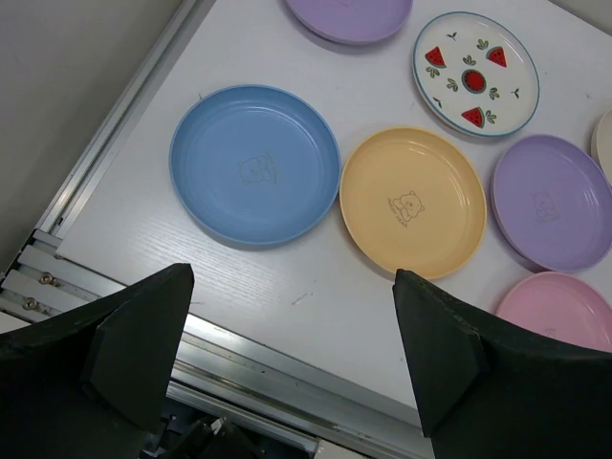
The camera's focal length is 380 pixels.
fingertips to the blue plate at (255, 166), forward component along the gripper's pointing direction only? around 26.7 centimetres
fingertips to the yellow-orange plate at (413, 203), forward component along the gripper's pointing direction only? around 25.8 centimetres
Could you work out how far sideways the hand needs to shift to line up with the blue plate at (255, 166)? left 5.7 centimetres
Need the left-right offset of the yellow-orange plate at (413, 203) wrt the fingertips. right 14.3 centimetres
